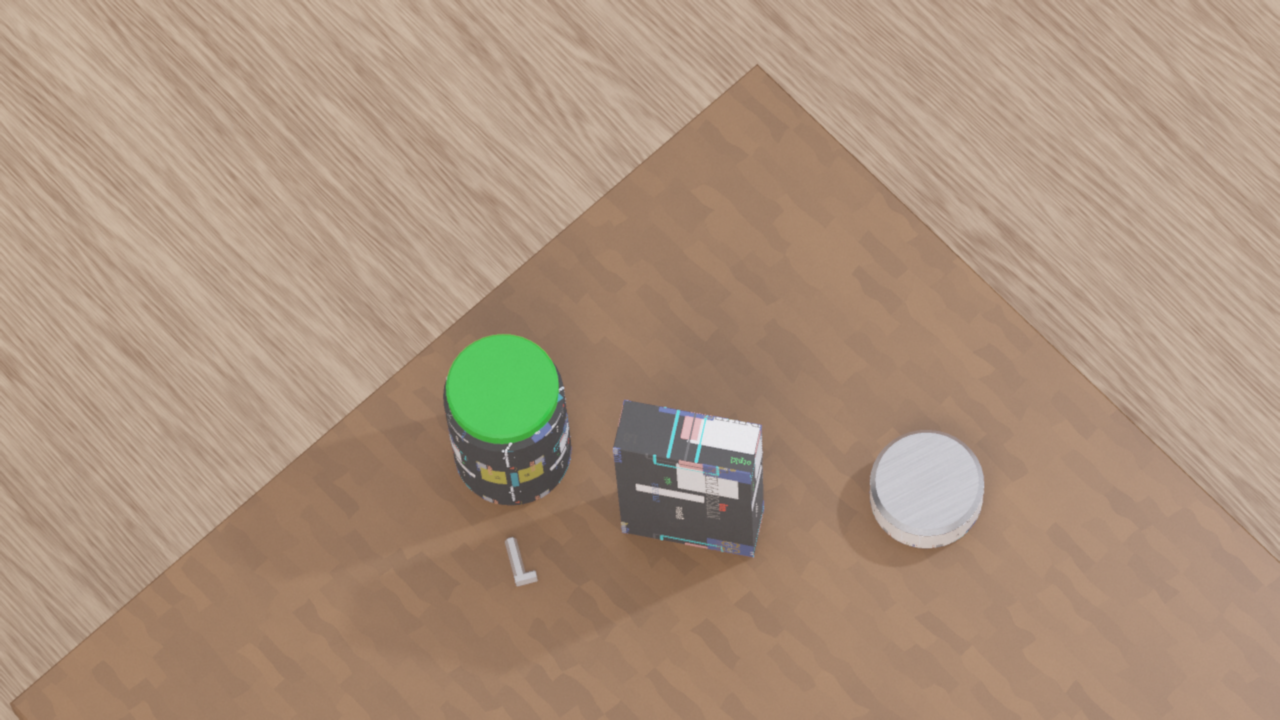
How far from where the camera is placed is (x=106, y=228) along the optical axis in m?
4.646

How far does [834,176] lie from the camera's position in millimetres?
3710

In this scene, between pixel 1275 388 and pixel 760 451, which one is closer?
pixel 760 451

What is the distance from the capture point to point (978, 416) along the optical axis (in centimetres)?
363.1

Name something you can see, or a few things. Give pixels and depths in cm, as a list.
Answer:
- can (926, 489): 357.2 cm
- hex key (518, 564): 359.0 cm

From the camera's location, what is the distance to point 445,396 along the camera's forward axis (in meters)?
3.522

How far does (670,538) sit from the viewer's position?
3.594 meters

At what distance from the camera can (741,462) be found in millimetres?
3434

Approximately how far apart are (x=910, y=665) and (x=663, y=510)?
0.218 m

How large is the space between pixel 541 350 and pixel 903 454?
28.9cm

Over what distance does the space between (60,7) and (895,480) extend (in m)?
1.460

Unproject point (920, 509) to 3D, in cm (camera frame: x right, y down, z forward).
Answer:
(20.9, 11.1, 356.7)

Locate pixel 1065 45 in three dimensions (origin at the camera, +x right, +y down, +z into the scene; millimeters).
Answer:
(417, -308, 4685)

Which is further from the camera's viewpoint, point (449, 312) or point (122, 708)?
point (449, 312)

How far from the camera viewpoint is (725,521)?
3534 mm

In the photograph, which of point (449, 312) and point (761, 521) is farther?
point (449, 312)

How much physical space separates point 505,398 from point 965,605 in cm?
38.2

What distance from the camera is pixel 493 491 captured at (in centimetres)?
358.8
